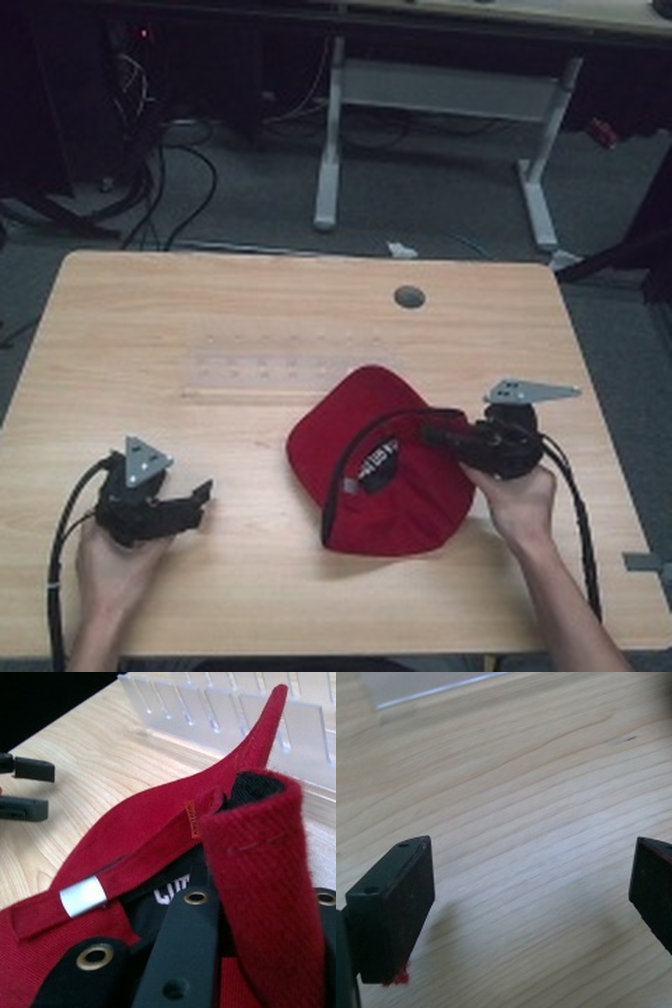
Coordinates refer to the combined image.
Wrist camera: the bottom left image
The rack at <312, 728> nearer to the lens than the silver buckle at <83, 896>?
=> Yes
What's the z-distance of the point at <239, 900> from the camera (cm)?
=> About 6.0cm
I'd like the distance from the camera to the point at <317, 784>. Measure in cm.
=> About 21.3cm
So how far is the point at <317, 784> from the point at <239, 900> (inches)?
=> About 7.4in
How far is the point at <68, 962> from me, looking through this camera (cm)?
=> About 6.5cm
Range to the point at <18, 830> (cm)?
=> About 35.2cm
